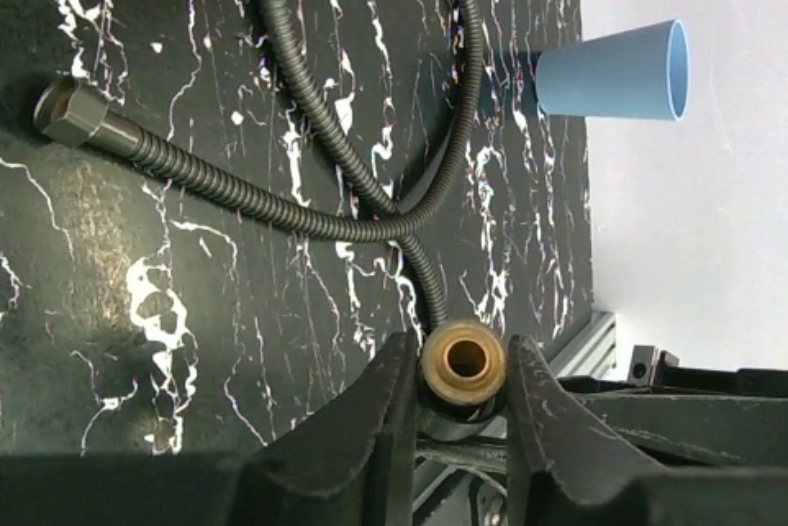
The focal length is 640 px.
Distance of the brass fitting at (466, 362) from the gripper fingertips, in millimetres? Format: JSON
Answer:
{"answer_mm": 12}
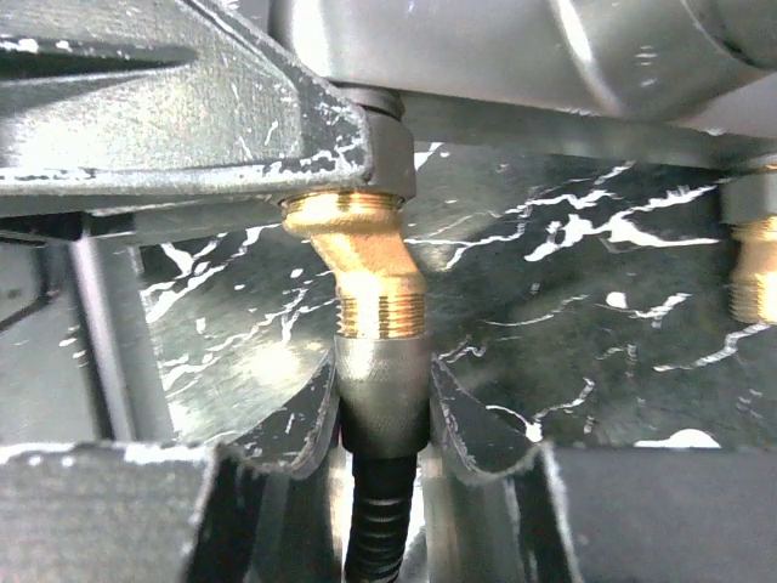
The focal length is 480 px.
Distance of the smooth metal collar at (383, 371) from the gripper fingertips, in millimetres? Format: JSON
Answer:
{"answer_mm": 50}
